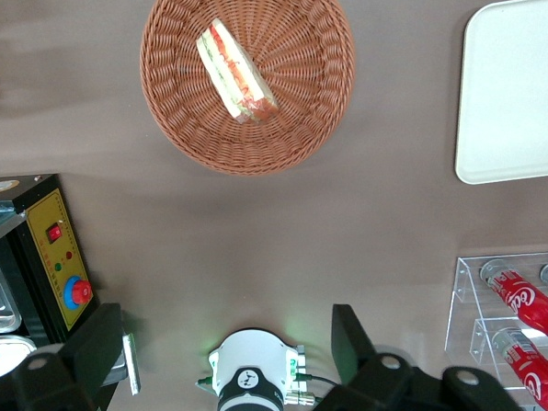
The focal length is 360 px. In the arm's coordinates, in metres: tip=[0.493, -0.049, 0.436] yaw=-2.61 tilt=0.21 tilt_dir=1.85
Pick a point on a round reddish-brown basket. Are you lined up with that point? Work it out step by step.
Round reddish-brown basket: at (283, 15)
Spot straight below the gripper: (261, 130)
Gap right in the image ≈ 0.031 m
Gap up in the image ≈ 0.163 m
Image right, in the arm's axes = (cos(yaw), sin(yaw)) = (cos(-2.61), sin(-2.61)) = (-0.862, -0.507)
Image up, in the arm's axes = (-sin(yaw), cos(yaw)) = (0.507, -0.862)
Move = gap right × image right + gap up × image up = 0.031 × (-0.862, -0.507) + 0.163 × (0.507, -0.862) = (0.056, -0.156) m
Target = tip + move = (0.493, -0.049) + (0.056, -0.156) = (0.549, -0.205) m
Distance to move = √(0.056² + (-0.156)²) = 0.166 m
Lined up (within 0.02 m)? 0.166 ≥ 0.02, so no
